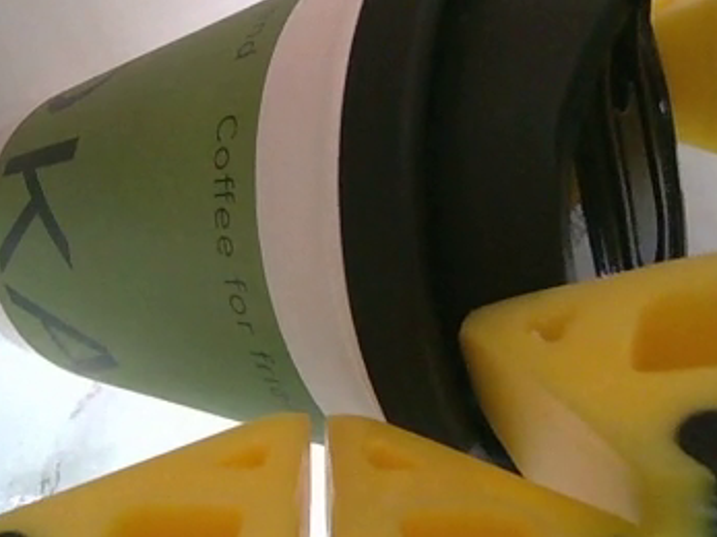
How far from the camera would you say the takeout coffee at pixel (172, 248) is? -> About 11.6 centimeters.
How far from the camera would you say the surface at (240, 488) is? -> About 7.3 centimeters.
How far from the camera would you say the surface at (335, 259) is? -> About 9.4 centimeters.
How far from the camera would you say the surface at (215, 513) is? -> About 7.0 centimeters.
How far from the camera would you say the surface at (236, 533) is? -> About 6.7 centimeters.
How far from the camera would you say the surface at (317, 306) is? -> About 9.8 centimeters.
